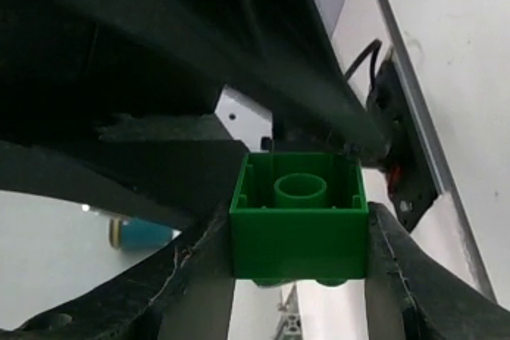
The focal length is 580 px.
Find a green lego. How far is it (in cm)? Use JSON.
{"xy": [300, 215], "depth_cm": 13.0}
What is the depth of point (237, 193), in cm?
13.8
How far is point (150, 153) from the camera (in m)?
0.175
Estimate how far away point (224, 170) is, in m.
0.182
